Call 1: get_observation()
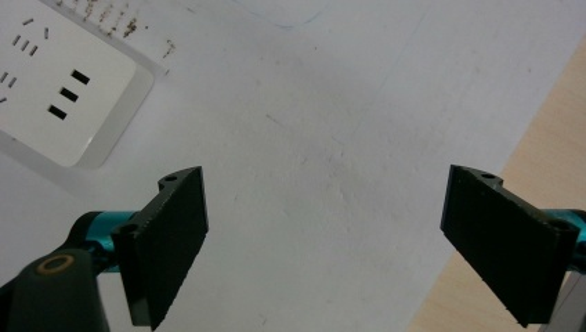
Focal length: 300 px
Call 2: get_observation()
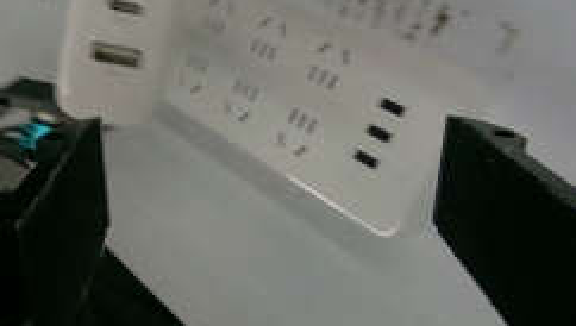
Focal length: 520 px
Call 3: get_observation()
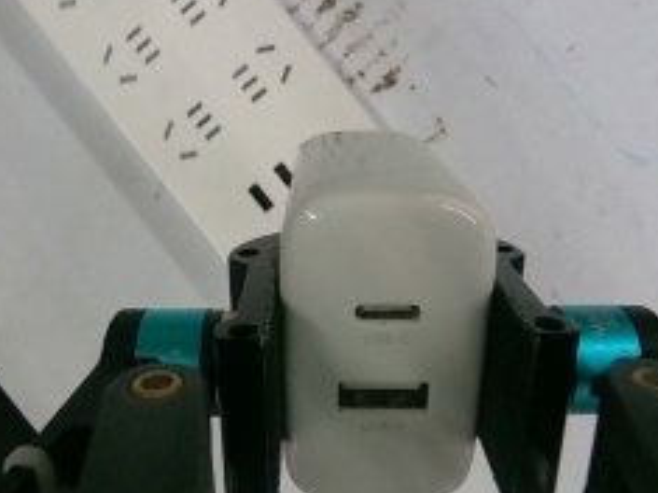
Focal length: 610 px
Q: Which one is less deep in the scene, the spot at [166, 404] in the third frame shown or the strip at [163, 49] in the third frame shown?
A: spot at [166, 404] in the third frame shown
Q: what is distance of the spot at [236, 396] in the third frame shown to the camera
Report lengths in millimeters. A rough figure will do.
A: 79
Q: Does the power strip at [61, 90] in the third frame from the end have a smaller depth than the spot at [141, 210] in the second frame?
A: yes
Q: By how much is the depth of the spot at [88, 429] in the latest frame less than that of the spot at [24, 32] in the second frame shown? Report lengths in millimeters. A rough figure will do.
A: 390
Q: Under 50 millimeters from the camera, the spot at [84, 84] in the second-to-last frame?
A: no
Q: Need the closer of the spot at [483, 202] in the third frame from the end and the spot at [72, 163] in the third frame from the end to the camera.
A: spot at [483, 202] in the third frame from the end
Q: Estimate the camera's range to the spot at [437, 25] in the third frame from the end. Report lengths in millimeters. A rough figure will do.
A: 241
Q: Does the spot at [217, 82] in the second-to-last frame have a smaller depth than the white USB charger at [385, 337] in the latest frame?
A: no
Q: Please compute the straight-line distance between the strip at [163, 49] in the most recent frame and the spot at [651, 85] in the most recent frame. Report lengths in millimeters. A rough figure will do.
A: 218
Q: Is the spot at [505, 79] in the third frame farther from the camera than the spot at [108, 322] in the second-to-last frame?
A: no
